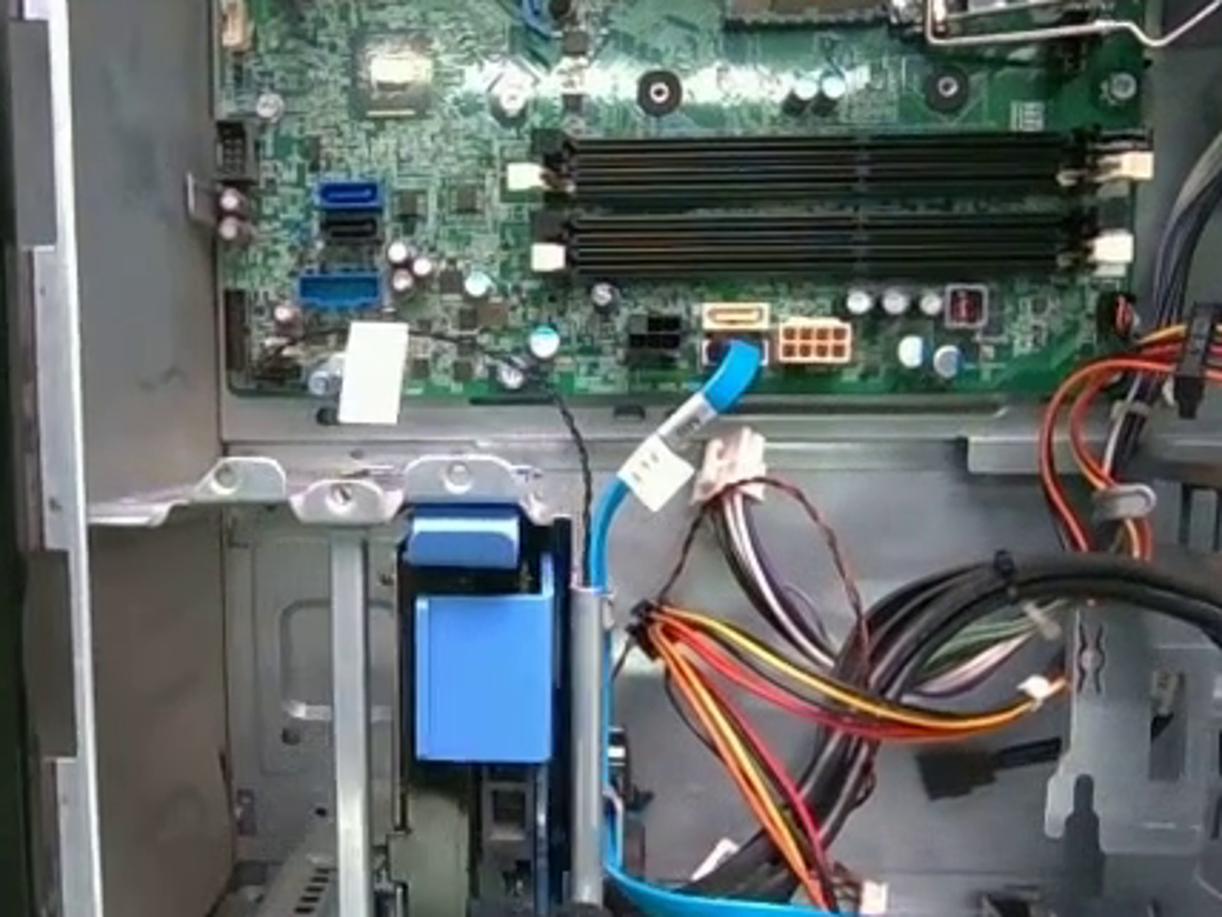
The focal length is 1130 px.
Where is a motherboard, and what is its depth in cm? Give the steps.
Position in the image: (595, 104)
Opposite edges: (221, 111), (1143, 111)
Size in pixels = 1143 − 221 = 922 px
Real size ≈ 24.2 cm
Distance = focal length × real size / size in pixels = 1130 × 24.2 / 922 = 29.7 cm
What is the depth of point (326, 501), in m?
0.172
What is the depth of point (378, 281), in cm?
30.1
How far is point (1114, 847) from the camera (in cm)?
26.6
